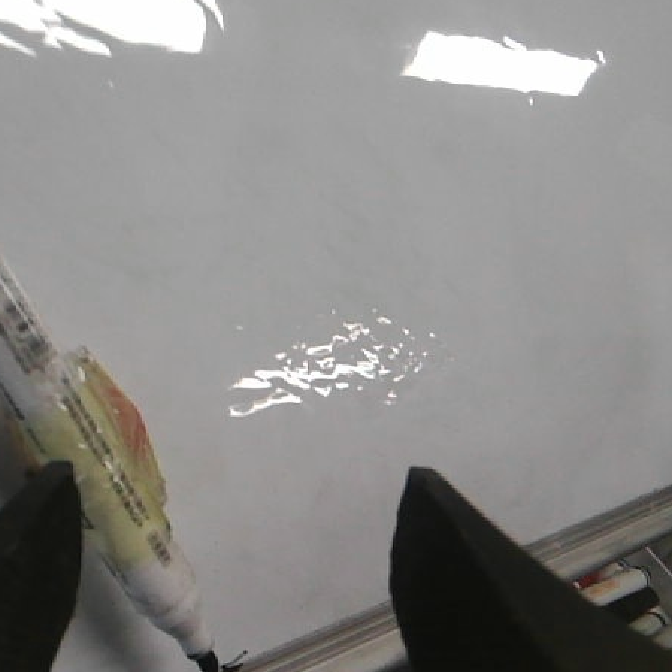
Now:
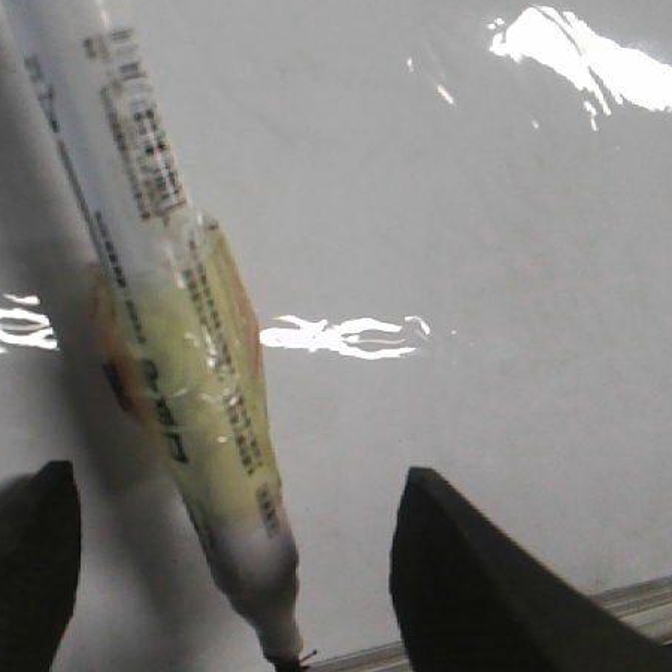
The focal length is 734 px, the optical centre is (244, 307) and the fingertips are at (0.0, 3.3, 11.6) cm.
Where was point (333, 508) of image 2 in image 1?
[238, 537]
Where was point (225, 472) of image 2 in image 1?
[121, 529]
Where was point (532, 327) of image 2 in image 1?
[378, 360]
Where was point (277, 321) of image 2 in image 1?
[160, 405]
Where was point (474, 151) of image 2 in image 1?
[296, 245]
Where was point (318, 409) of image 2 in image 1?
[210, 463]
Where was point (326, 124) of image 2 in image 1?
[170, 257]
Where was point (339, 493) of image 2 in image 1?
[241, 524]
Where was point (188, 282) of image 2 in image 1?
[67, 406]
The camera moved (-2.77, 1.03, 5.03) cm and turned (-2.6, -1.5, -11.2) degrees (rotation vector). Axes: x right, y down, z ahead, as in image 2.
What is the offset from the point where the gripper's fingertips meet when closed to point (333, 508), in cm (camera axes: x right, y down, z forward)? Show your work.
Same point in image 1: (238, 537)
Lens distortion: small
Corrected for the turn = (238, 537) rotated by (2.6, 1.5, 11.2) degrees = (216, 497)
Disparity in x = 216 - 333 = -117 px
Pixels from centre = 216 - 244 = -28 px
Depth = (focal length * move right - pixels from centre * move ahead) / disparity = (734 * (-2.77) - (-28) * 5.03) / (-117) = (-2033.18 - (-140.84)) / (-117) = -1892.34 / (-117) = 16.2 cm
Right of the camera = (x - centre x) * depth / focal length = (333 - 244) * 16.2 / 734 = 2.0 cm
Down from the camera = (y - centre y) * depth / focal length = (508 - 307) * 16.2 / 734 = 4.4 cm
Offset = (right, down, depth) - fingertips = (2.0, 4.4, 16.2) - (0.0, 3.3, 11.6) = (2.0, 1.1, 4.6) cm
Is that point where the fingertips would close? no
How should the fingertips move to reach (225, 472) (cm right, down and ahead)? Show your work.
Same point in image 1: (121, 529)
Lens distortion: small
Corrected for the turn = (121, 529) rotated by (2.6, 1.5, 11.2) degrees = (105, 467)
Disparity in x = 105 - 225 = -120 px
Pixels from centre = 105 - 244 = -139 px
Depth = (focal length * move right - pixels from centre * move ahead) / disparity = (734 * (-2.77) - (-139) * 5.03) / (-120) = (-2033.18 - (-699.17)) / (-120) = -1334.01 / (-120) = 11.1 cm
Right of the camera = (x - centre x) * depth / focal length = (225 - 244) * 11.1 / 734 = -0.3 cm
Down from the camera = (y - centre y) * depth / focal length = (472 - 307) * 11.1 / 734 = 2.5 cm
Offset = (right, down, depth) - fingertips = (-0.3, 2.5, 11.1) - (0.0, 3.3, 11.6) = (-0.3, -0.8, -0.5) cm
Is that point where the fingertips would close? yes
